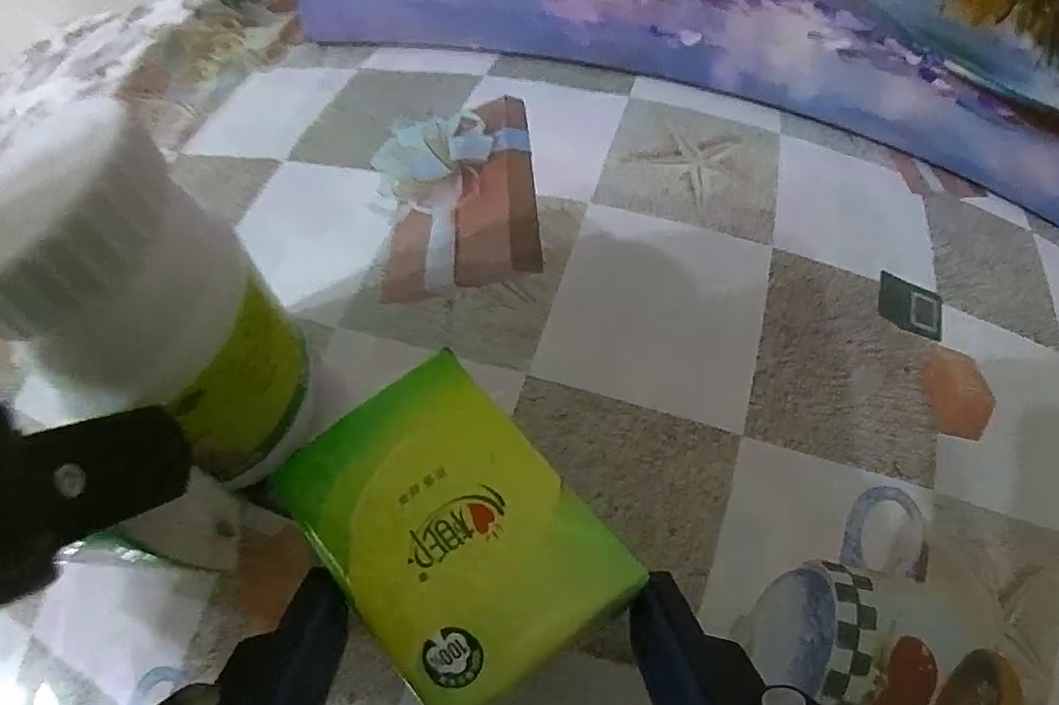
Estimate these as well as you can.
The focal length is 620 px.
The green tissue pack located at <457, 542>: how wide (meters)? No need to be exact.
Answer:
roughly 0.04 meters
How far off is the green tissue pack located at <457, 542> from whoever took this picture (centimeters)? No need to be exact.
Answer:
Looks like 11 centimeters.
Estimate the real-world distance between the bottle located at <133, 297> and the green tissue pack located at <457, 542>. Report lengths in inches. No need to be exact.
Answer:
Straight line: 3 inches.
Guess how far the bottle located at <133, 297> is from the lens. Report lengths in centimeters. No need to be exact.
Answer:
10 centimeters, roughly.
